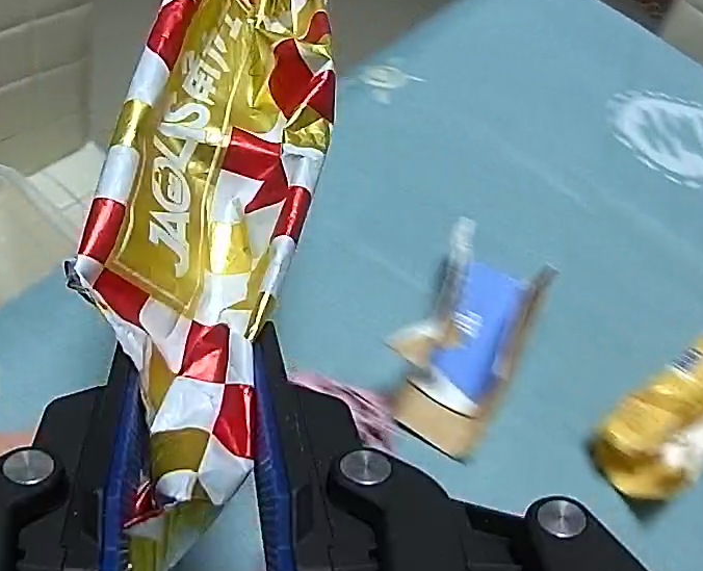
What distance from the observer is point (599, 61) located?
41.6 centimetres

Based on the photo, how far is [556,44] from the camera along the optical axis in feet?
1.360

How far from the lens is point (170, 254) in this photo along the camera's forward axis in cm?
12.1

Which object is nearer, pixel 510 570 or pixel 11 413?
pixel 510 570

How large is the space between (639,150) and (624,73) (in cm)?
9.2

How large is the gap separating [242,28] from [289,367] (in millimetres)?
114

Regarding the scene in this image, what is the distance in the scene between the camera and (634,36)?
0.467m

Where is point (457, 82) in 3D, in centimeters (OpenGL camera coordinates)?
(6.3, 11.1, -34.9)

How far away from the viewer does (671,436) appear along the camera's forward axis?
0.705 ft

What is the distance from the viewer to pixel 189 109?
13.7 centimetres

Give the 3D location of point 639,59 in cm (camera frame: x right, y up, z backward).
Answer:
(23.2, 16.1, -44.2)

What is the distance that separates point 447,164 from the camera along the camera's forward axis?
0.989 ft

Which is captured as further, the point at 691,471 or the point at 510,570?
the point at 691,471

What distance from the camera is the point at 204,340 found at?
113mm

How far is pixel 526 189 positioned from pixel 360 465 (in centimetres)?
24.9

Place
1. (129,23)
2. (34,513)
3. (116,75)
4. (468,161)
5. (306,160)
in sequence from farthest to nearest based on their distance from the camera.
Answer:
(129,23)
(116,75)
(468,161)
(306,160)
(34,513)

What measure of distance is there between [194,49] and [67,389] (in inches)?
4.53

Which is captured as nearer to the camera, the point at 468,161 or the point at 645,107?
the point at 468,161

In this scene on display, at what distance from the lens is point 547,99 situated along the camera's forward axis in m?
0.364

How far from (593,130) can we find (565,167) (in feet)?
0.170

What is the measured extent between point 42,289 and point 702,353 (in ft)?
0.857

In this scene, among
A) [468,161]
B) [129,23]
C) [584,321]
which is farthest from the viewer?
[129,23]

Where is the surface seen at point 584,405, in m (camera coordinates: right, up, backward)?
(0.094, -0.048, -0.240)
